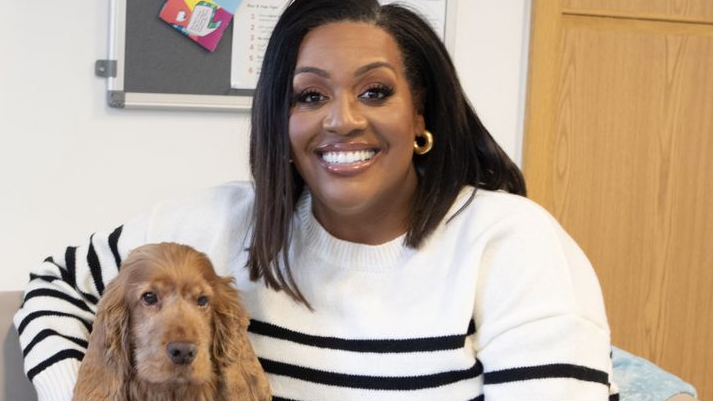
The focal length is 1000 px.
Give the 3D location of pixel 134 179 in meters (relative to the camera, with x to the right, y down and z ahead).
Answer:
(-0.62, -0.06, 2.78)

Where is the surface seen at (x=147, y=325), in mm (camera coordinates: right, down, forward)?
(-303, 181, 1450)

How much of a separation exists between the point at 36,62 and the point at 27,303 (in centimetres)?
103

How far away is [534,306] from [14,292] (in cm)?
108

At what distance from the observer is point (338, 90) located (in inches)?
63.7

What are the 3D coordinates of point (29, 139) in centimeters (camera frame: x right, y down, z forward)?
(-87, -16, 266)

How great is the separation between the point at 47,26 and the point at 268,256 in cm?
128

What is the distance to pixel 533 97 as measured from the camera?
10.1 ft

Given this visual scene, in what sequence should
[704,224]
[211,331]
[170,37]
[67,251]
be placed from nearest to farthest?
[211,331] → [67,251] → [170,37] → [704,224]

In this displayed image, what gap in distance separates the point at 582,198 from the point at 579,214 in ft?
0.17

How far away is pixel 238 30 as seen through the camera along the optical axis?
2.79 metres

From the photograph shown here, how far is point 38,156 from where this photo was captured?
8.78 feet

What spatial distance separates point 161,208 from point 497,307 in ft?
2.14

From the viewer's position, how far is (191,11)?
2736 millimetres

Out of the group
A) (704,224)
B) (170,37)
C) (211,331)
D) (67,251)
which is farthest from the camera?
(704,224)

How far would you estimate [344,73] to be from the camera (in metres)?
1.61

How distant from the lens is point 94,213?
9.03 feet

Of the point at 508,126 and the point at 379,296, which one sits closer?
the point at 379,296

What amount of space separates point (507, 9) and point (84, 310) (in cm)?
179

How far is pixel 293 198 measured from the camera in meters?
1.78

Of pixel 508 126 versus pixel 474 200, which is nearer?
pixel 474 200

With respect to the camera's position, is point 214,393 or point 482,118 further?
point 482,118

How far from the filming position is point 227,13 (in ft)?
9.08
